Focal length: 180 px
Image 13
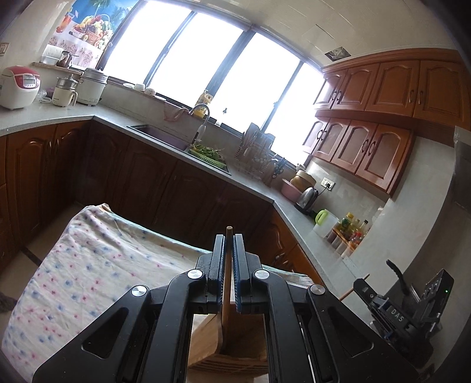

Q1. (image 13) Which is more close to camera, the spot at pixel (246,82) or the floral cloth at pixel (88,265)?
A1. The floral cloth at pixel (88,265).

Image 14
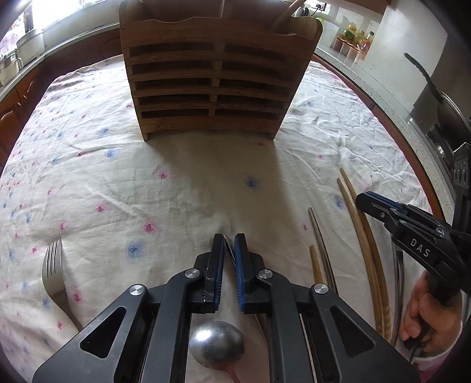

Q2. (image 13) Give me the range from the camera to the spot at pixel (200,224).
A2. About 1.30 m.

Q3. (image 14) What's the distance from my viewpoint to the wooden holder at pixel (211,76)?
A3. About 0.12 m.

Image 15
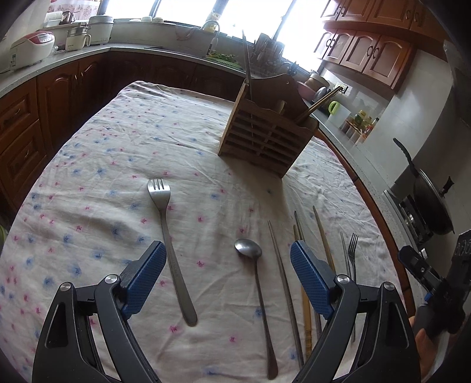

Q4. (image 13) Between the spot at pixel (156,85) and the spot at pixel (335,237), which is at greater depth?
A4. The spot at pixel (156,85).

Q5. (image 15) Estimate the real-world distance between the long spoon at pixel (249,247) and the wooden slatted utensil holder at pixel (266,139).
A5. About 0.19 m.

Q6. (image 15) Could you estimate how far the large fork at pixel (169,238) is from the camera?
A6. About 0.19 m.

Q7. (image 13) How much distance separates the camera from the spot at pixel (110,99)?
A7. About 1.34 m.

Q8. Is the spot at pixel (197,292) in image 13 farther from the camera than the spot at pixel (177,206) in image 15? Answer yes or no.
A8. No.

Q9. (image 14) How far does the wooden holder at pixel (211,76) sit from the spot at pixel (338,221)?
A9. About 0.17 m.

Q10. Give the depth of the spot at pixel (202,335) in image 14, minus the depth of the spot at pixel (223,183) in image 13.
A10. -1.10 m.

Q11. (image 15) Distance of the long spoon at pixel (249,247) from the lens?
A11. About 0.22 m.

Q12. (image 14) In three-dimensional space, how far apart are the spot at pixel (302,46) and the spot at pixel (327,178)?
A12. About 0.13 m.

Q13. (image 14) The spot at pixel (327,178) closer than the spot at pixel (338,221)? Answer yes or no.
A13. No.

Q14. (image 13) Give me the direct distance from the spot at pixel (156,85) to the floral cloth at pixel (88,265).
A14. About 1.85 m.

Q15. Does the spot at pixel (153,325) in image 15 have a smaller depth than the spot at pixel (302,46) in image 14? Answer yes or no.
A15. No.

